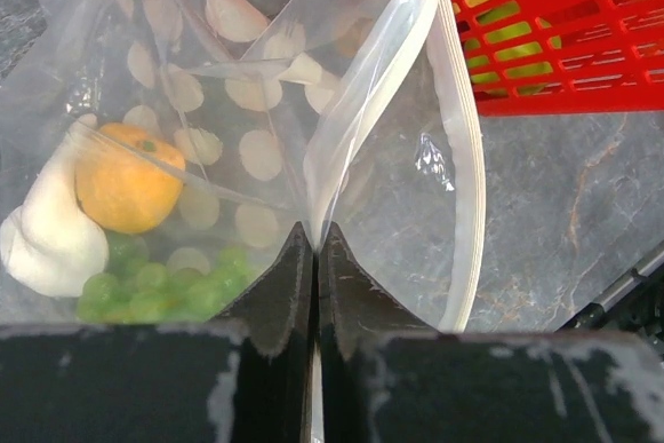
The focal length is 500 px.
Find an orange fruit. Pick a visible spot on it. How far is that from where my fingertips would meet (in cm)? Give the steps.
Where the fingertips would meet: pixel (316, 231), depth ≈ 14.9 cm
Orange fruit: pixel (128, 194), depth ≈ 28.0 cm
Ahead = object depth - fingertip depth = 28.0 - 14.9 = 13.1 cm
Right of the fingertips ≈ -10.9 cm
Down from the fingertips ≈ -0.5 cm
Straight-line distance = sqrt(ahead^2 + right^2 + down^2) = sqrt(13.1^2 + (-10.9)^2 + (-0.5)^2) = 17.0 cm
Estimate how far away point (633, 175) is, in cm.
49.9
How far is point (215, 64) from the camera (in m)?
0.324
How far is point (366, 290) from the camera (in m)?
0.094
